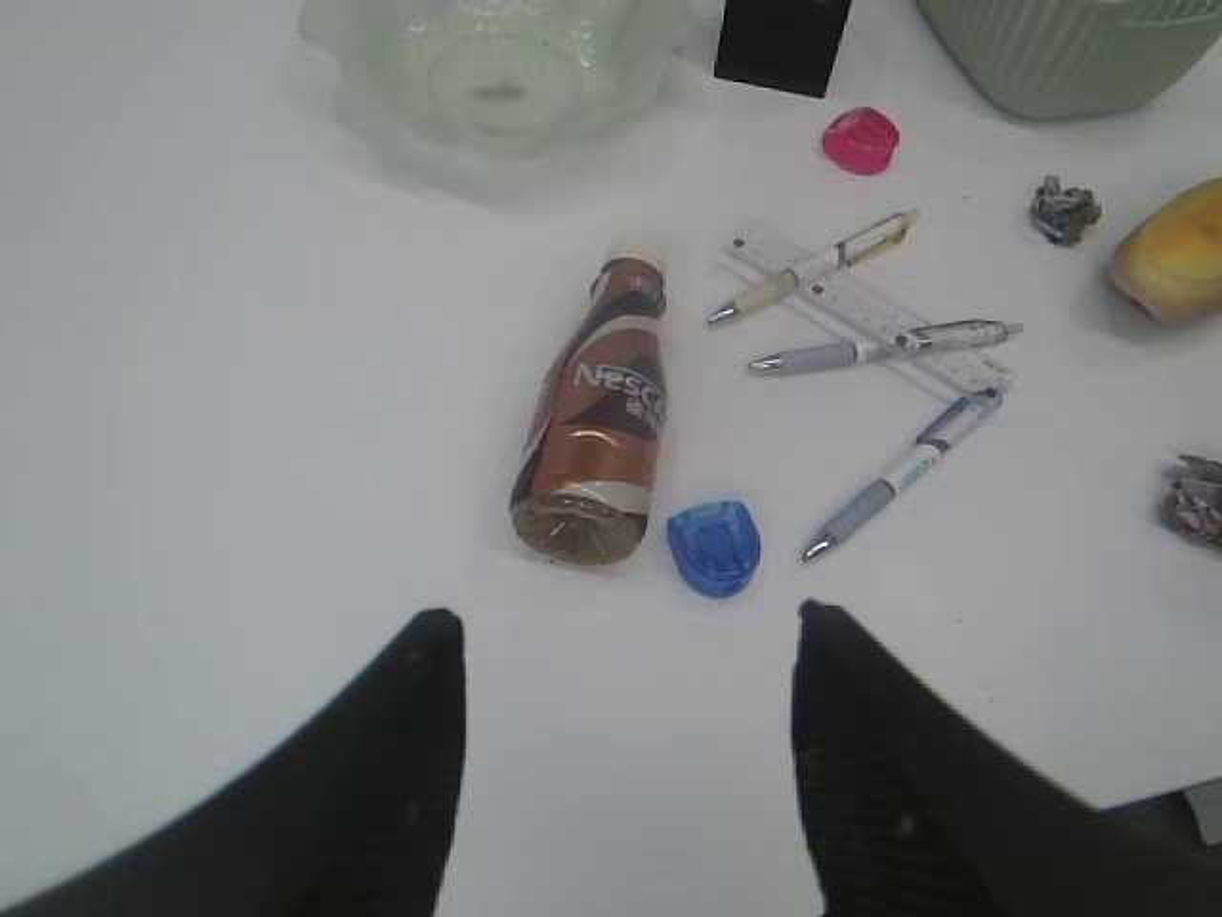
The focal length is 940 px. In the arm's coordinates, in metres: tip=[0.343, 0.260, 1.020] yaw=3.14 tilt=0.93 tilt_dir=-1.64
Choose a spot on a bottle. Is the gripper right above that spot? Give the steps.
Bottle: pixel (602, 430)
Where the gripper would land: (552, 897)
Gap right in the picture ~ 0.011 m
Gap up in the picture ~ 0.164 m
Picture right, in the arm's axes = (cos(yaw), sin(yaw)) = (cos(3.14), sin(3.14)) = (-1.000, 0.002)
Picture up, in the arm's axes = (-sin(yaw), cos(yaw)) = (-0.002, -1.000)
Move = gap right * picture right + gap up * picture up = 0.011 * (-1.000, 0.002) + 0.164 * (-0.002, -1.000) = (-0.011, -0.164) m
New position = tip + move = (0.343, 0.260) + (-0.011, -0.164) = (0.332, 0.096) m
Length of the move = sqrt((-0.011)**2 + (-0.164)**2) = 0.164 m
Lined up (within 0.02 m)? 0.164 >= 0.02, so no
